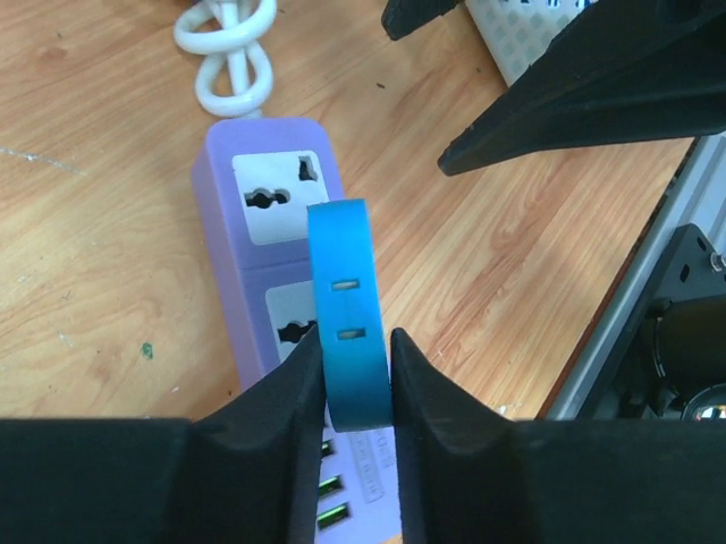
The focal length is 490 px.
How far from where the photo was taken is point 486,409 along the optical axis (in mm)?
87

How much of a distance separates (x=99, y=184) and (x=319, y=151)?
0.082 metres

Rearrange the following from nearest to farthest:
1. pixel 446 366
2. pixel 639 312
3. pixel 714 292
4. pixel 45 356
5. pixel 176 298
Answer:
pixel 45 356, pixel 176 298, pixel 446 366, pixel 639 312, pixel 714 292

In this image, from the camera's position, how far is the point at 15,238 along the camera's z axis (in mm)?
165

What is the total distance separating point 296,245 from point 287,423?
102 mm

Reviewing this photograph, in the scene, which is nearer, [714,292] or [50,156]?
[50,156]

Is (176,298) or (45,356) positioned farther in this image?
(176,298)

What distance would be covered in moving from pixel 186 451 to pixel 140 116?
185 mm

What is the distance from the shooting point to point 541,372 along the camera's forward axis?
0.848 ft

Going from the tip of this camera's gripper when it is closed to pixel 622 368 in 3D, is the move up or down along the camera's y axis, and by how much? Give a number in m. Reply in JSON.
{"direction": "down", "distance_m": 0.035}

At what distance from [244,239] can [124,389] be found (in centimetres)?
6.7

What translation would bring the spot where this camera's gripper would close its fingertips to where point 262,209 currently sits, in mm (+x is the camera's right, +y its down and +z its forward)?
(-35, -42, 24)

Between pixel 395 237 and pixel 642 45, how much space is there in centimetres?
14.9

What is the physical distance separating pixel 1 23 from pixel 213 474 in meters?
0.208

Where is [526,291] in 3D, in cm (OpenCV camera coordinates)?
(8.9, 1.1, 26.6)

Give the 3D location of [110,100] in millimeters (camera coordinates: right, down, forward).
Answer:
(-98, -67, 189)

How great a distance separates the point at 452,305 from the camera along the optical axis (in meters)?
0.241

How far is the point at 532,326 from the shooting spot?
0.861 ft

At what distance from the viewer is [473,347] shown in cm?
24.2

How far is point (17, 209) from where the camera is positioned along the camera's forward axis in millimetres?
167

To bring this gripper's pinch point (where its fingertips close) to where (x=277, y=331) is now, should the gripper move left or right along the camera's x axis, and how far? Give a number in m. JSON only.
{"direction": "left", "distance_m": 0.028}

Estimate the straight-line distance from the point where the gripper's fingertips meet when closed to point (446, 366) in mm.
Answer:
95

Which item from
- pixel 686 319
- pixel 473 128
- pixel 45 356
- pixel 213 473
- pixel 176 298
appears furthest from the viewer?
pixel 686 319

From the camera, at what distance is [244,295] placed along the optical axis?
0.164 meters

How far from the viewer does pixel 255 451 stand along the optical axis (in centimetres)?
5.8

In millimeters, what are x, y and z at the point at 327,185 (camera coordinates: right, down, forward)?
(-13, -33, 185)
